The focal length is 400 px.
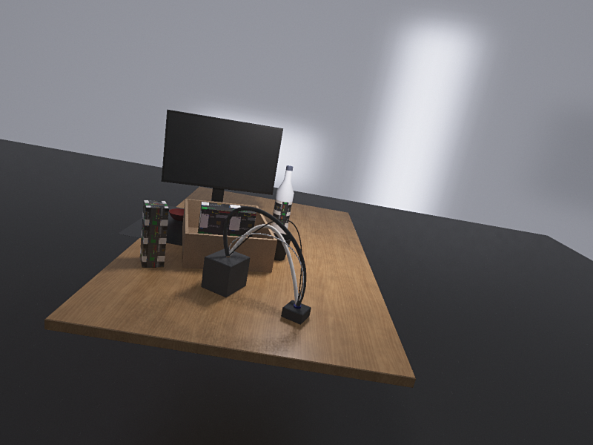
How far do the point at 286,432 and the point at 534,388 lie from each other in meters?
1.561

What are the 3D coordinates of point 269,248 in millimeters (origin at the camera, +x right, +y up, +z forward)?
(-91, -89, 1363)

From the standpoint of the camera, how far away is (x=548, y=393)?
2.320 m

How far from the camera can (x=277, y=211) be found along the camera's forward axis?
1.768m

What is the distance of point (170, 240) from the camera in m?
1.505

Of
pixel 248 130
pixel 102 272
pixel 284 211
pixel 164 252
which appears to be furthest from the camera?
pixel 248 130

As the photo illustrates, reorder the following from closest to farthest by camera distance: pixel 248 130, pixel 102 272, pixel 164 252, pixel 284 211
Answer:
pixel 102 272
pixel 164 252
pixel 284 211
pixel 248 130

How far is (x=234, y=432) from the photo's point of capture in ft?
5.467

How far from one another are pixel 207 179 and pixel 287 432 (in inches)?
46.54

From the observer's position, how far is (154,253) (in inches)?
49.61

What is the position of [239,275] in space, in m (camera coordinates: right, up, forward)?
(-0.172, -0.158, 1.204)

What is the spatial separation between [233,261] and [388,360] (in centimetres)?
50.5

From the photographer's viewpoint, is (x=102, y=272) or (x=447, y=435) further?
(x=447, y=435)

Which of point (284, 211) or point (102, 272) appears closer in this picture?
point (102, 272)

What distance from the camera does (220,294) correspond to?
1.179 metres

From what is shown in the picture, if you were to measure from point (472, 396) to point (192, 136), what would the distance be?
77.75 inches

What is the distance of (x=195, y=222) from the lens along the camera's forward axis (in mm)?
1668

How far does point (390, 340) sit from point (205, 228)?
74.6 centimetres

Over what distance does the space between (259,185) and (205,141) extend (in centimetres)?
33.0

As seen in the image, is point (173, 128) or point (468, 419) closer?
point (173, 128)

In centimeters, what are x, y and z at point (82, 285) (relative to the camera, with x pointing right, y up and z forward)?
(-134.8, -39.5, 254.3)

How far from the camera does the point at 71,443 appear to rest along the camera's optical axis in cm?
148.9

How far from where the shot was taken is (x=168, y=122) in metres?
1.798
